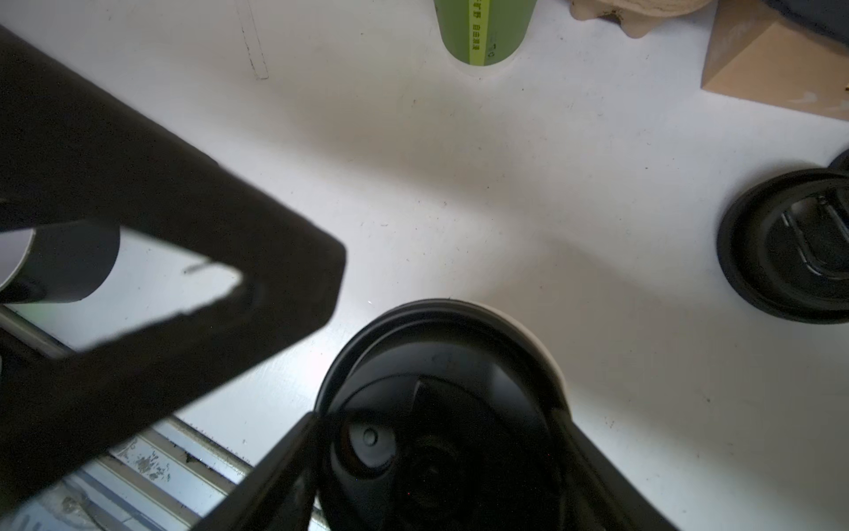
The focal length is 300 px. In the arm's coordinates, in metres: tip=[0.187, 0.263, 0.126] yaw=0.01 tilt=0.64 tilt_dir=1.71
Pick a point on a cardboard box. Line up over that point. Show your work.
Cardboard box: at (774, 63)
Going straight down, the gripper lands at: (431, 427)
Offset right in the picture ≈ 0.207 m
Offset up in the picture ≈ 0.174 m
Picture right, in the arm's axes = (cos(yaw), sin(yaw)) = (cos(0.01), sin(0.01)) = (1.000, 0.010)
Picture up, in the arm's axes = (-sin(yaw), cos(yaw)) = (-0.010, 1.000)
Move = offset right · picture right + offset up · picture up = 0.207 · (1.000, 0.010) + 0.174 · (-0.010, 1.000) = (0.205, 0.176) m
Goal = tip + move = (0.187, 0.263) + (0.205, 0.176) = (0.392, 0.439) m
Distance to move = √(0.205² + 0.176²) = 0.270 m
Lined up already (within 0.02 m)? 0.270 ≥ 0.02, so no
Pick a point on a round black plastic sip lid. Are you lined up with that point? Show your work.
Round black plastic sip lid: at (782, 238)
Going straight down, the gripper lands at: (431, 427)
Offset right in the picture ≈ 0.203 m
Offset up in the picture ≈ 0.072 m
Picture right, in the arm's axes = (cos(yaw), sin(yaw)) = (cos(0.01), sin(0.01)) = (1.000, 0.010)
Picture up, in the arm's axes = (-sin(yaw), cos(yaw)) = (-0.010, 1.000)
Move = offset right · picture right + offset up · picture up = 0.203 · (1.000, 0.010) + 0.072 · (-0.010, 1.000) = (0.202, 0.074) m
Goal = tip + move = (0.187, 0.263) + (0.202, 0.074) = (0.389, 0.337) m
Distance to move = √(0.202² + 0.074²) = 0.215 m
Lined up (within 0.02 m)? 0.215 ≥ 0.02, so no
